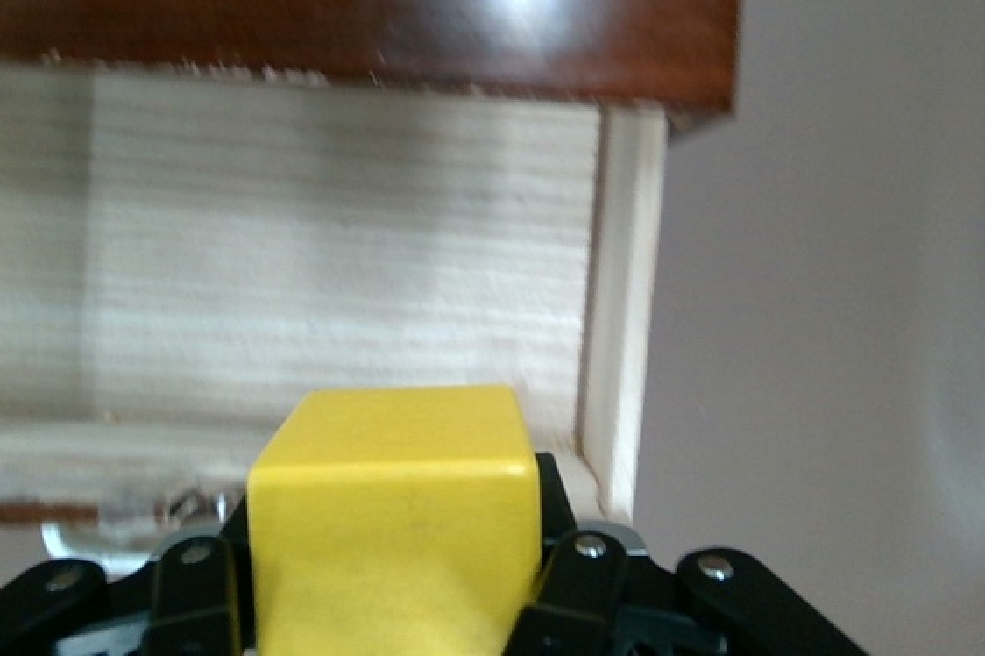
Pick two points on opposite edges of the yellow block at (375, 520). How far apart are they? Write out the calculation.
Actual size ≈ 5.1 cm
Opposite edges: (249, 520), (538, 520)
Size in the image = 538 - 249 = 289 px
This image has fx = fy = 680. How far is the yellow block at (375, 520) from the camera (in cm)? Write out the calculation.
Distance from the camera = focal length * actual size / size in the image = 680 * 5.1 / 289 = 12.0 cm
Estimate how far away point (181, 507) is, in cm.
26.7
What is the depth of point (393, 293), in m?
0.313
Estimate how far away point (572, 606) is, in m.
0.095
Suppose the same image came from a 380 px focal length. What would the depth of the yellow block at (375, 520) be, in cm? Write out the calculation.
Distance from the camera = focal length * actual size / size in the image = 380 * 5.1 / 289 = 6.7 cm
